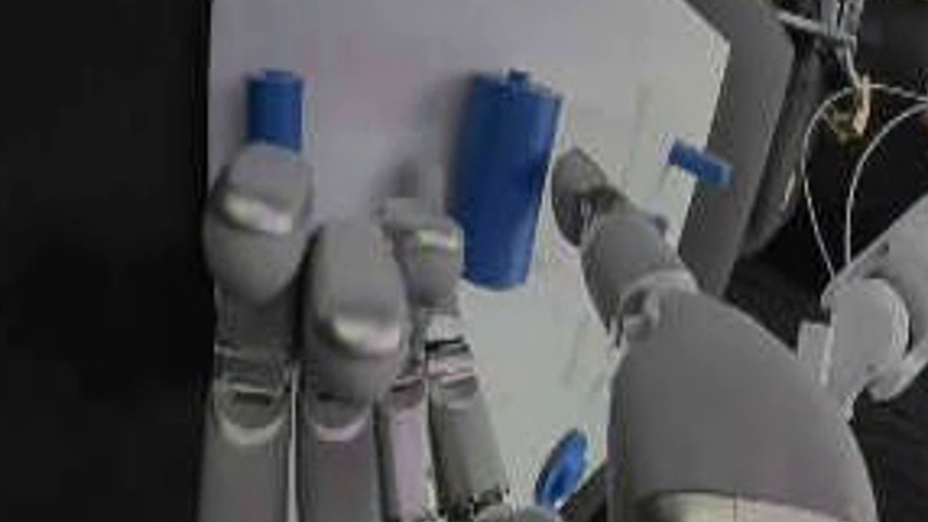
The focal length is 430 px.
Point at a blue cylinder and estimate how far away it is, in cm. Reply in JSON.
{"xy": [511, 124], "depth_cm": 14.7}
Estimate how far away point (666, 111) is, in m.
0.28
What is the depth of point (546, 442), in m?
0.33
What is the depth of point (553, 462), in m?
0.34
